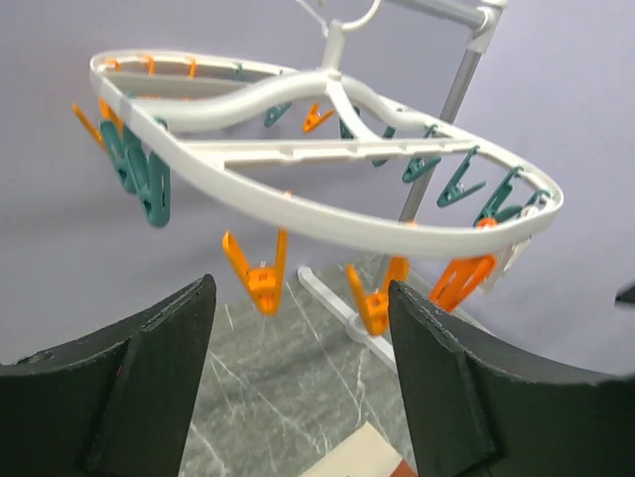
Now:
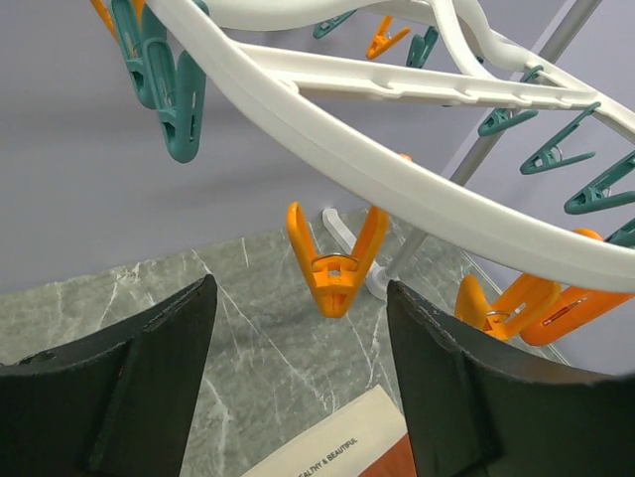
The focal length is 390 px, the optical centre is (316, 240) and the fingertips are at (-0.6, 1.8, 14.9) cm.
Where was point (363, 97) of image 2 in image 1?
[278, 165]
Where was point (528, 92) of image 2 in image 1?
[412, 145]
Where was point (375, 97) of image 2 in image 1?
[284, 164]
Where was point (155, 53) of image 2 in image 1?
[133, 155]
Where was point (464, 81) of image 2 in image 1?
[354, 144]
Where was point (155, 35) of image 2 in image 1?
[132, 143]
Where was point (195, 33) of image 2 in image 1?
[156, 138]
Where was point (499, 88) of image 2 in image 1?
[385, 146]
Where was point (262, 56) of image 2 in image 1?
[199, 147]
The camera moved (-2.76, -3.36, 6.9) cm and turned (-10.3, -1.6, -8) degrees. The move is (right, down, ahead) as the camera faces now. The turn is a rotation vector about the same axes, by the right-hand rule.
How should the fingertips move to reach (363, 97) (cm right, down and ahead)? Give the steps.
Match in image 1: (278, 165)
Lens distortion: small
Without the rotation = (278, 165) rotated by (10.3, 1.6, 8) degrees = (304, 85)
Parallax in x = 304 − 363 = -59 px
Pixels from centre = 304 − 316 = -12 px
Depth = (focal length × move right − pixels from centre × move ahead) ÷ parallax = (390 × (-2.76) − (-12) × 6.9) ÷ (-59) = (-1076.4 − (-82.8)) ÷ (-59) = -993.6 ÷ (-59) = 16.8 cm
Right of the camera = (x − centre x) × depth ÷ focal length = (363 − 316) × 16.8 ÷ 390 = 2.0 cm
Down from the camera = (y − centre y) × depth ÷ focal length = (97 − 240) × 16.8 ÷ 390 = -6.2 cm
Offset = (right, down, depth) − fingertips = (2.0, -6.2, 16.8) − (-0.6, 1.8, 14.9) = (2.6, -8.0, 1.9) cm
Is that point where the fingertips would close? no
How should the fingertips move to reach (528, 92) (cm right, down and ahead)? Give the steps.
Match in image 1: (412, 145)
Lens distortion: small
Without the rotation = (412, 145) rotated by (10.3, 1.6, 8) degrees = (448, 82)
Parallax in x = 448 − 528 = -80 px
Pixels from centre = 448 − 316 = 132 px
Depth = (focal length × move right − pixels from centre × move ahead) ÷ parallax = (390 × (-2.76) − 132 × 6.9) ÷ (-80) = (-1076.4 − 910.8) ÷ (-80) = -1987.2 ÷ (-80) = 24.8 cm
Right of the camera ≈ 13.6 cm
Down from the camera ≈ -9.6 cm
Offset = (right, down, depth) − fingertips = (13.6, -9.6, 24.8) − (-0.6, 1.8, 14.9) = (14.2, -11.4, 9.9) cm
Is that point where the fingertips would close? no
